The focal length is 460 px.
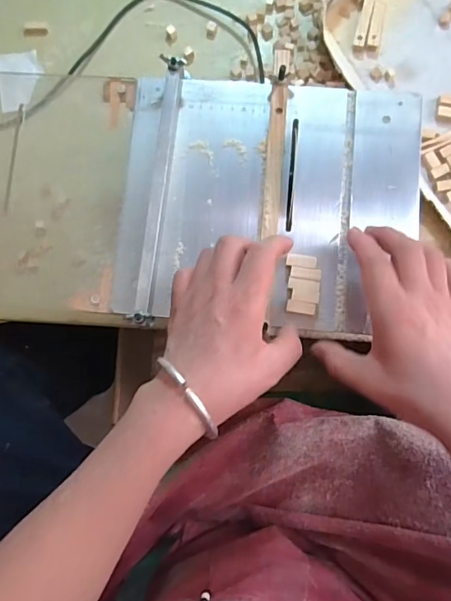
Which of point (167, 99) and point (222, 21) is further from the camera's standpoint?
point (222, 21)

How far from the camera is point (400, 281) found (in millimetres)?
334

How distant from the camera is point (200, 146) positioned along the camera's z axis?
0.426 m

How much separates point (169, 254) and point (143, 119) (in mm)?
131

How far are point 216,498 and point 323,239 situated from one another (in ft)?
0.861

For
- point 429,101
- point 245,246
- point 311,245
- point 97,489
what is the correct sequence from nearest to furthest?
point 97,489, point 245,246, point 311,245, point 429,101

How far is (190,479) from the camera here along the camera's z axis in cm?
43.1

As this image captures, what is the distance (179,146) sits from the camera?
424 mm

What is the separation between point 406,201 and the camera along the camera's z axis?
412mm

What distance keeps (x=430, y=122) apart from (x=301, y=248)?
22.9 centimetres

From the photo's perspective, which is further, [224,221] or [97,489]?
[224,221]

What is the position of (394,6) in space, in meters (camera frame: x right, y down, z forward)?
(0.185, -0.322, 0.504)

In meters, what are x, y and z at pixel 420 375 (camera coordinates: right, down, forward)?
(0.130, 0.050, 0.306)

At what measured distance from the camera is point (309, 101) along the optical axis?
1.402 ft

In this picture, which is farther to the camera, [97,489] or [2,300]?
[2,300]

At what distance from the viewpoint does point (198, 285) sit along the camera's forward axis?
351mm

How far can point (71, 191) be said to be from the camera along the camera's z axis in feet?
1.678

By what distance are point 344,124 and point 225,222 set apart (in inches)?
5.61

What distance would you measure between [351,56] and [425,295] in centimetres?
31.8

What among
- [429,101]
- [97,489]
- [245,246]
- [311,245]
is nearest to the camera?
[97,489]

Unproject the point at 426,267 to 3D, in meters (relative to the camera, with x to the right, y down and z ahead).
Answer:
(0.148, -0.024, 0.339)

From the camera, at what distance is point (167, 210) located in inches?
16.48

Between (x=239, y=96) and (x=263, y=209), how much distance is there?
4.46 inches
